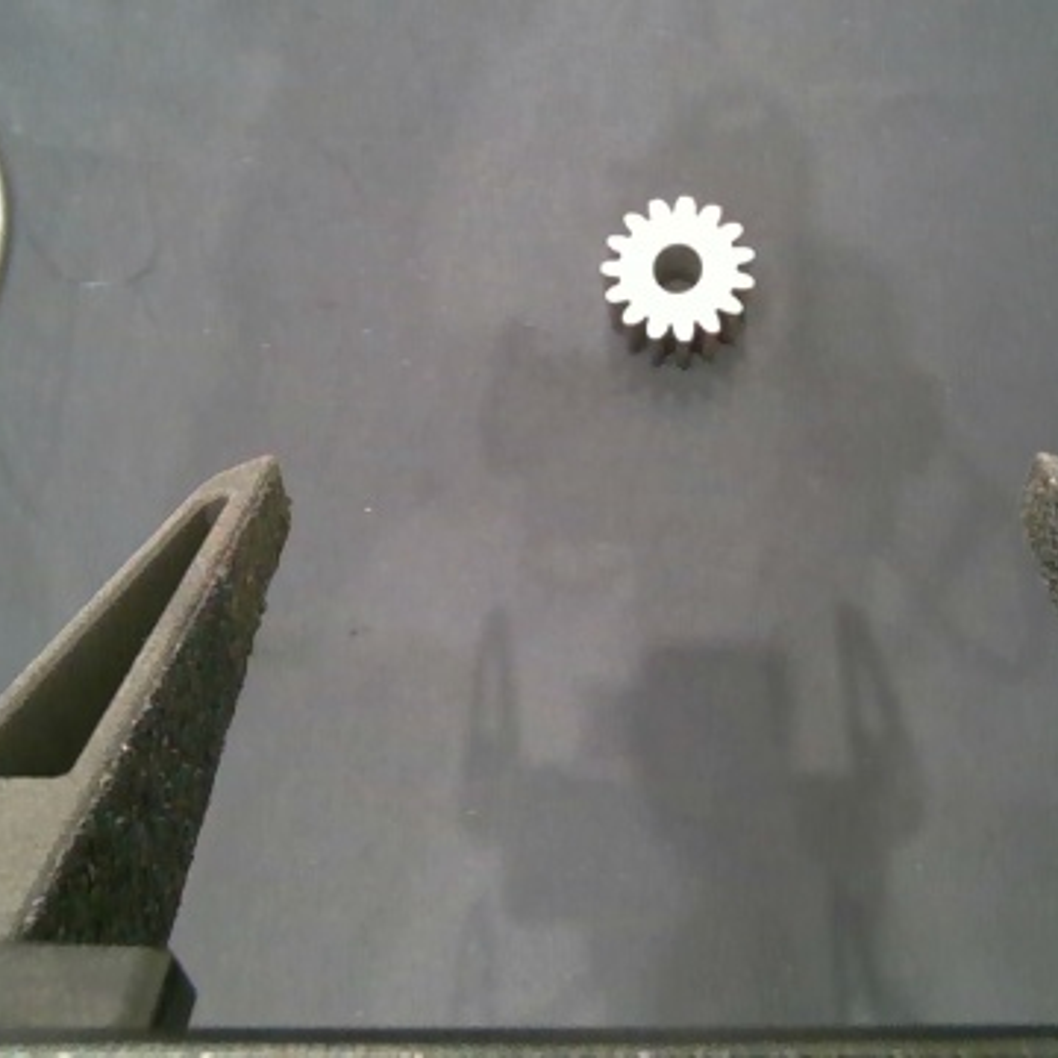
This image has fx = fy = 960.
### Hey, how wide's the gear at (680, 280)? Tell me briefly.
37 mm or so.

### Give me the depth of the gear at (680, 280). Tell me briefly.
283 mm from the camera.

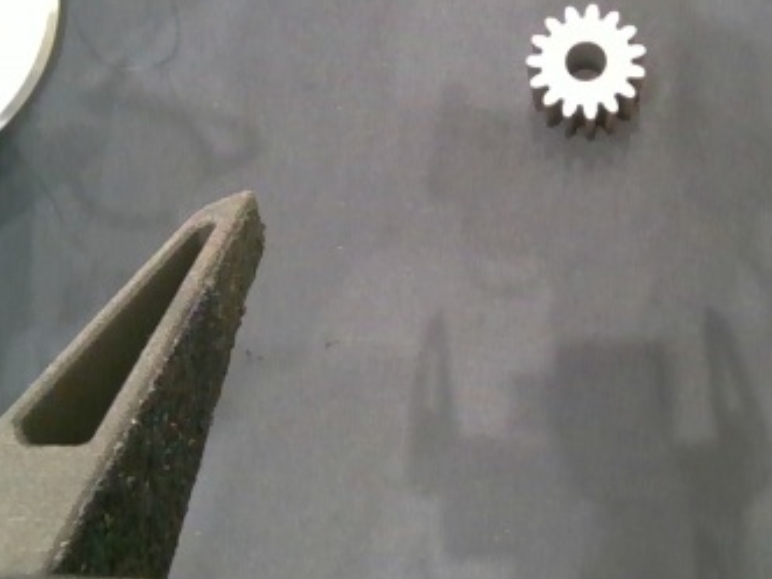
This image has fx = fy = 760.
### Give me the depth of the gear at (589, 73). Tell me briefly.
288 mm from the camera.

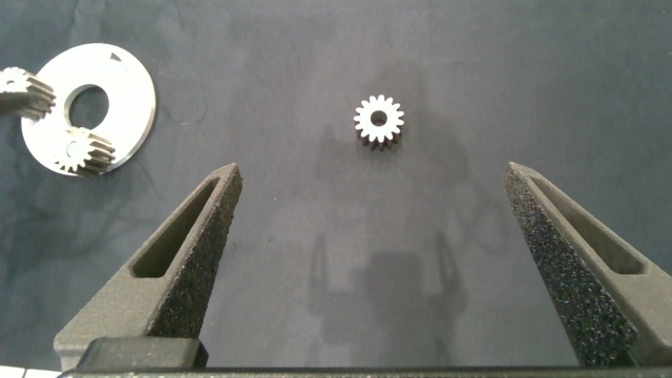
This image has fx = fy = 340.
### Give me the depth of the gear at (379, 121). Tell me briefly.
304 mm from the camera.

